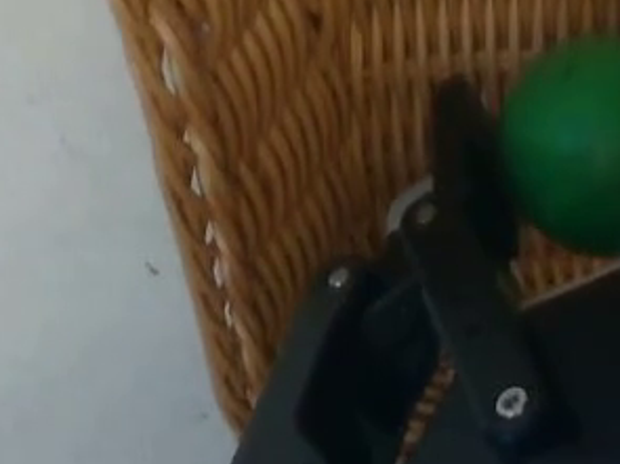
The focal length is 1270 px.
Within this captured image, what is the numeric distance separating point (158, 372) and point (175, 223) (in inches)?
4.77

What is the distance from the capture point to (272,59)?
0.279 m

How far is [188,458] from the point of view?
40.7cm

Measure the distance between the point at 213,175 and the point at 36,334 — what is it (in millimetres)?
135

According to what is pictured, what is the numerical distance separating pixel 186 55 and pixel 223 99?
18 millimetres

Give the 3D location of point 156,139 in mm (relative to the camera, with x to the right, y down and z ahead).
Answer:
(-31, -19, 263)

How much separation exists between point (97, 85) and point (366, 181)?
7.2cm

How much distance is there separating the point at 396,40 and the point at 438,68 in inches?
0.47

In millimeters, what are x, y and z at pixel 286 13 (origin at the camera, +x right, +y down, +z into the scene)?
(-5, -48, 281)

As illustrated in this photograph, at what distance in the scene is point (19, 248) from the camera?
36.3 centimetres

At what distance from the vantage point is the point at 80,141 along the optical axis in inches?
13.38

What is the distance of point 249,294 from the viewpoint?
0.940 feet

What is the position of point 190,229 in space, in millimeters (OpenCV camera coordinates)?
(-25, 0, 275)

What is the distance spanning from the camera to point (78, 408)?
0.398 meters

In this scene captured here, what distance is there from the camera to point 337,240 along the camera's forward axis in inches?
12.50

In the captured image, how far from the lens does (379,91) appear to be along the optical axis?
30.7 cm

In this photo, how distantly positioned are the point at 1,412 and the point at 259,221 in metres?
0.153

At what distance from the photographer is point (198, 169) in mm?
268
